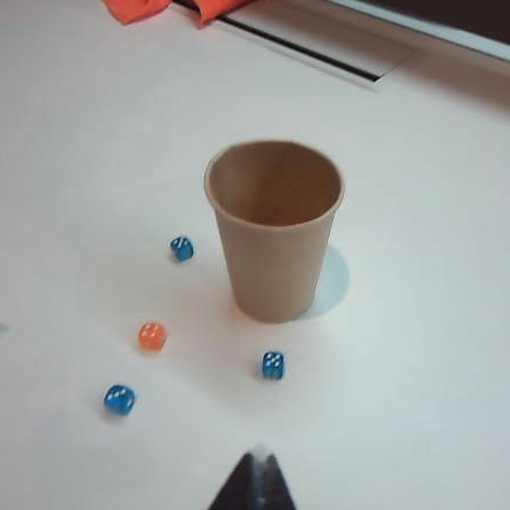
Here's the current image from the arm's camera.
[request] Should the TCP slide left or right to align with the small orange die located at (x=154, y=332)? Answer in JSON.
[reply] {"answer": "left"}
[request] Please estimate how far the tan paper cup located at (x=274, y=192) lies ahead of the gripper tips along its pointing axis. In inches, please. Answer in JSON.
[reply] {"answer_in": 8.9}
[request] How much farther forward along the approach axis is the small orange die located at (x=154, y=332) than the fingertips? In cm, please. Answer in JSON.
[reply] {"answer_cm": 16.8}
